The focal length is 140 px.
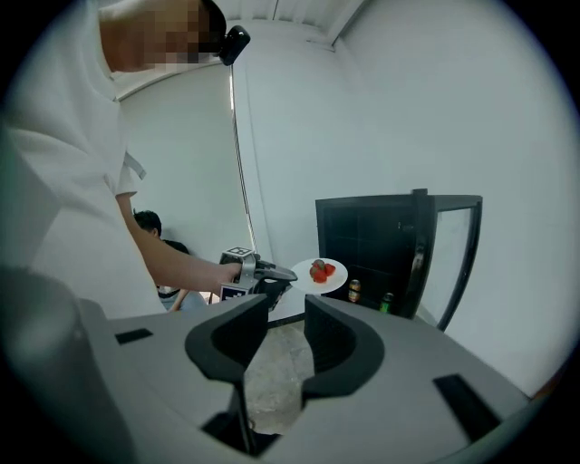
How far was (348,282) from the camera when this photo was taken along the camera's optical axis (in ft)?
2.39

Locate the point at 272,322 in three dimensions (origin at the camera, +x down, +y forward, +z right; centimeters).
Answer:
(79.6, 105.1, -15.1)

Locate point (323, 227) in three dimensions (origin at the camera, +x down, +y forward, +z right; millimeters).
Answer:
(-9, 555, 137)

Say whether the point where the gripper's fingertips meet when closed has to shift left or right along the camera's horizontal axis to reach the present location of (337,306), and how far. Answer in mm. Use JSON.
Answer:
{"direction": "right", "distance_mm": 40}

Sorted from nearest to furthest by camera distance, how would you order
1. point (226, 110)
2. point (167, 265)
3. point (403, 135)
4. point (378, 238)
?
1. point (167, 265)
2. point (378, 238)
3. point (403, 135)
4. point (226, 110)

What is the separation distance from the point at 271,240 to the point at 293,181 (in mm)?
427

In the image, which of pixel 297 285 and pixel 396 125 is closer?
pixel 297 285

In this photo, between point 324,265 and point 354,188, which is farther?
point 354,188

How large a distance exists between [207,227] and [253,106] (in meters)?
0.94

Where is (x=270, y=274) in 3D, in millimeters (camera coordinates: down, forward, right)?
(102, 308, -45)

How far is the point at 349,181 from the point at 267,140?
0.67 m

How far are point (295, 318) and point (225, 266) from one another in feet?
3.61

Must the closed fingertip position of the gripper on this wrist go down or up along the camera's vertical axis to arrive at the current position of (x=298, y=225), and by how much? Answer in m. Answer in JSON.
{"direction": "up", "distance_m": 0.088}

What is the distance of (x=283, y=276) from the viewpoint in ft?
1.04

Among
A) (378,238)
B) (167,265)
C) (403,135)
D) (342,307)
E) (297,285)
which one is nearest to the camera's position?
(342,307)

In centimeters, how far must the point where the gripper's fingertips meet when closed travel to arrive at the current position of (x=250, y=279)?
18.0

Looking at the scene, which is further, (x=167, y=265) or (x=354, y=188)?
(x=354, y=188)

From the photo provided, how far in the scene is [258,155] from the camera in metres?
0.81

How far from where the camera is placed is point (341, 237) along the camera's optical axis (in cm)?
59.2

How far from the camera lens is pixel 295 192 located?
0.91 meters

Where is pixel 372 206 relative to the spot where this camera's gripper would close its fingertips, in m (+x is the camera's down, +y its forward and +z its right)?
(-0.127, 0.278, 0.265)

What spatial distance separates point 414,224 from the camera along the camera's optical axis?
29.4 centimetres

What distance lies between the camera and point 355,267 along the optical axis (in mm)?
670

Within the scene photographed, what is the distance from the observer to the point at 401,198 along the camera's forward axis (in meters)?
0.31

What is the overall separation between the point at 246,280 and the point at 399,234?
0.48 m

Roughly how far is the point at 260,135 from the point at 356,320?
1019 millimetres

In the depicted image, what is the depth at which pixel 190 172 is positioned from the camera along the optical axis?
0.88 metres
